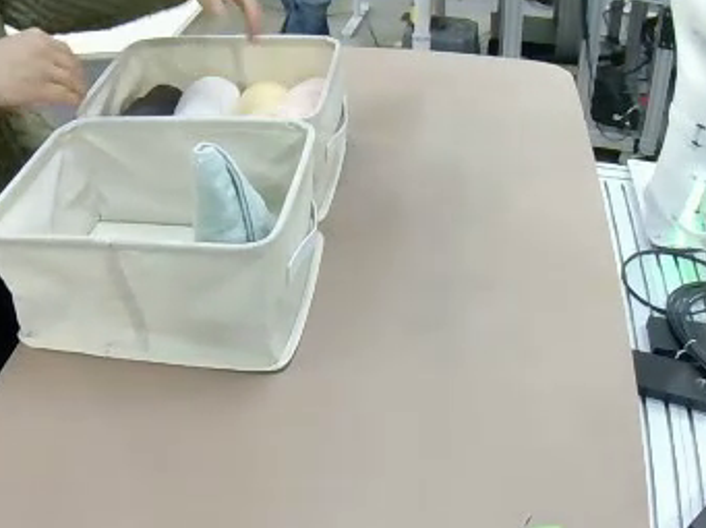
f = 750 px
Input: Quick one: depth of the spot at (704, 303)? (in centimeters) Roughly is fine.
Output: About 96 cm from the camera.
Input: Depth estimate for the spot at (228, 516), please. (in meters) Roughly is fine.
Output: Looks like 0.55 m.
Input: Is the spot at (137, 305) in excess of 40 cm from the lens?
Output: yes
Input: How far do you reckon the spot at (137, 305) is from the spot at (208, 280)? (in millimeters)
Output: About 78 mm apart.
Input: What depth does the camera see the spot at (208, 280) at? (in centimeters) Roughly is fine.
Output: Looks like 60 cm.
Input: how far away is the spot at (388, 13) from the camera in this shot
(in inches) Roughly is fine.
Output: The depth is 168 in.
